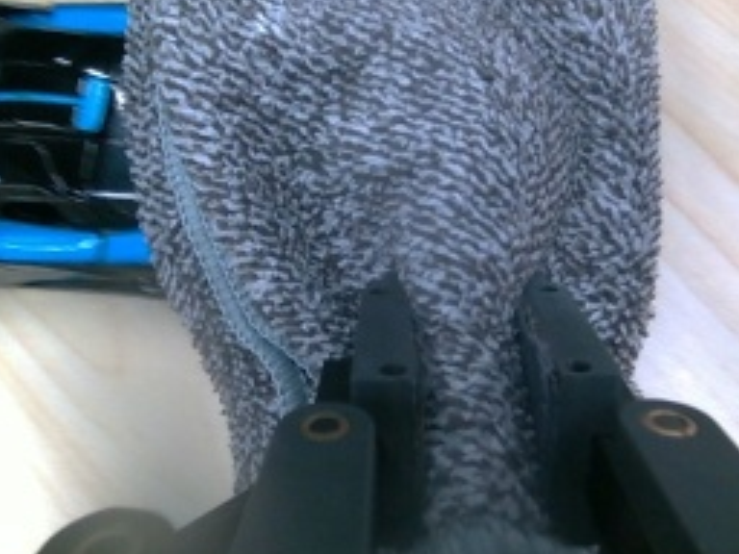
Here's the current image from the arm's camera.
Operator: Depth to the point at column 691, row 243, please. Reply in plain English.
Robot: 5.2in or so.
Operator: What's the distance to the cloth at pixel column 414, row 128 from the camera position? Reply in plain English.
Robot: Estimated at 3.7in.
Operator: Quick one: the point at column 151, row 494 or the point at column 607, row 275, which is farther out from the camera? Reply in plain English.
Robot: It would be the point at column 151, row 494.
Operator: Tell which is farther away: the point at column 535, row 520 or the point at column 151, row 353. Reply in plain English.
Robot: The point at column 151, row 353, I'd say.
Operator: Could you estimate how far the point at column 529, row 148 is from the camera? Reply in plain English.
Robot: 3.7in.
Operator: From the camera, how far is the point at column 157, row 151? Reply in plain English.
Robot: Approximately 3.8in.
